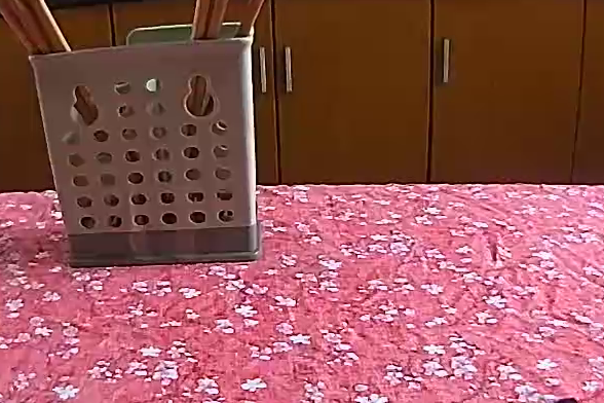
Question: Does the perforated beige utensil holder @ (151, 127) measure over 24 centimetres across? Return a boolean.
Answer: false

Question: In which direction, left or right, would the perforated beige utensil holder @ (151, 127) need to slide to be horizontally centred in this wrist-camera image?
Answer: right

